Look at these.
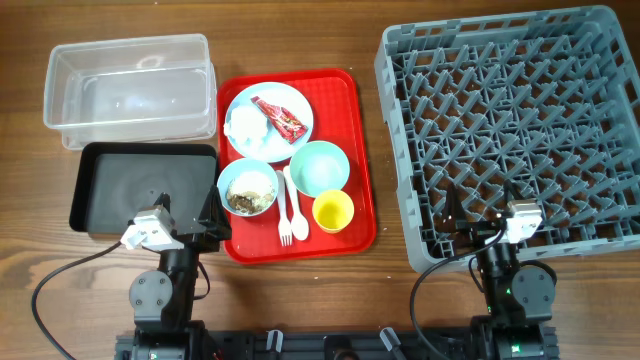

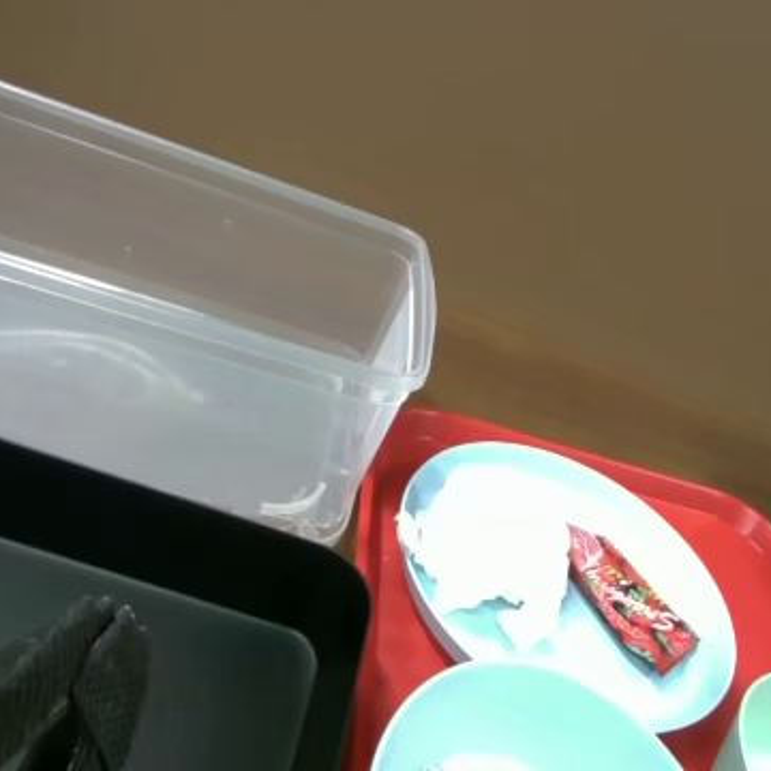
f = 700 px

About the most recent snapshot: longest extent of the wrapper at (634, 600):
8.1 cm
